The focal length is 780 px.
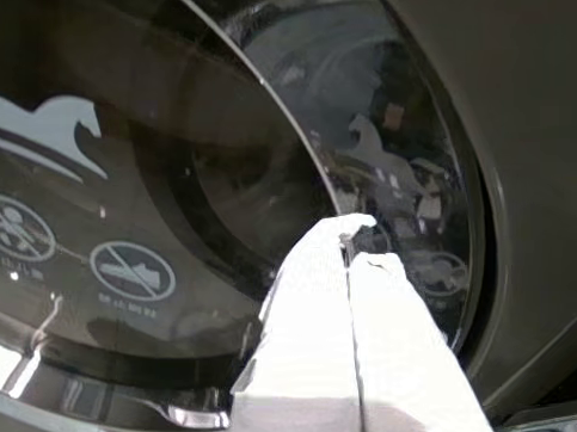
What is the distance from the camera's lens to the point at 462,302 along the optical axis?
1.280 feet

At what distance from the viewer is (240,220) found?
0.410m

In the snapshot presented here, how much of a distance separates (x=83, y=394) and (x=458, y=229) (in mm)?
360

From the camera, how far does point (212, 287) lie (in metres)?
0.464

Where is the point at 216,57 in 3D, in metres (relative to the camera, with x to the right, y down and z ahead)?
(-0.030, -0.064, 0.328)

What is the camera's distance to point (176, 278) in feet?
1.531

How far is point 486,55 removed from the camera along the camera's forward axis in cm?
28.3

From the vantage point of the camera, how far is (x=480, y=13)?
270 millimetres

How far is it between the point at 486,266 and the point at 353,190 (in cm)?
7.7

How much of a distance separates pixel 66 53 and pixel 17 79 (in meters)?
0.036

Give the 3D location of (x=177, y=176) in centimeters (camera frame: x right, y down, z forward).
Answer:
(-5.6, -1.9, 39.5)

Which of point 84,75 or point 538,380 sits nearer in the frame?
point 84,75

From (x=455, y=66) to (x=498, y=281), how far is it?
0.427 feet

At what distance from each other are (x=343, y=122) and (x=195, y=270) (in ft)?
0.545

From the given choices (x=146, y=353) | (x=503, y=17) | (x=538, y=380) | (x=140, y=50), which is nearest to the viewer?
(x=503, y=17)

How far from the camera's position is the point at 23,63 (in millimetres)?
360

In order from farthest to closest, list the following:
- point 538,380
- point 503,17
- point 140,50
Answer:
point 538,380
point 140,50
point 503,17

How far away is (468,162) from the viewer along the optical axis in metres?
0.326

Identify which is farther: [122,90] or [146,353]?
[146,353]

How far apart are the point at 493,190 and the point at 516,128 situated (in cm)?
3.6

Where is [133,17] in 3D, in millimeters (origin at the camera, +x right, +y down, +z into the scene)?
(-64, -80, 326)

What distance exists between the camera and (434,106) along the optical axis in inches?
12.14

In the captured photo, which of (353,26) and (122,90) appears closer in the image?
(353,26)
